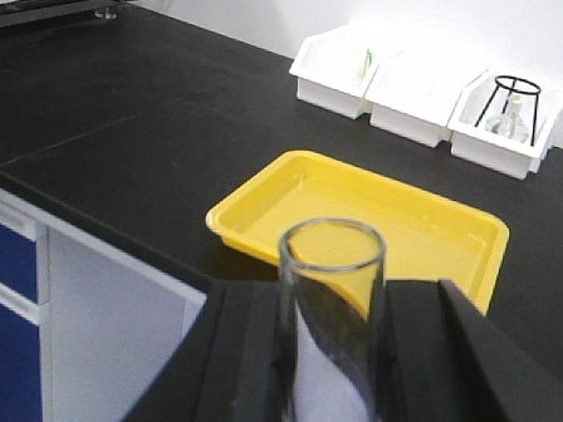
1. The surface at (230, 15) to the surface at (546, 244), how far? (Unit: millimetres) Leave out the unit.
925
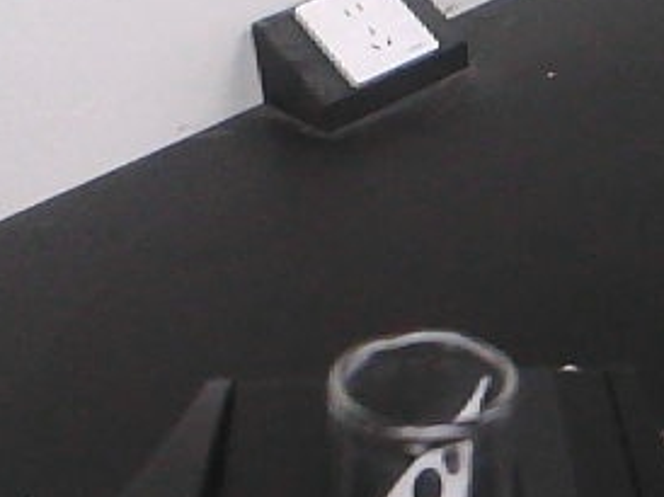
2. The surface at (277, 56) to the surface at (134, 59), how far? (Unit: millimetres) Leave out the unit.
107
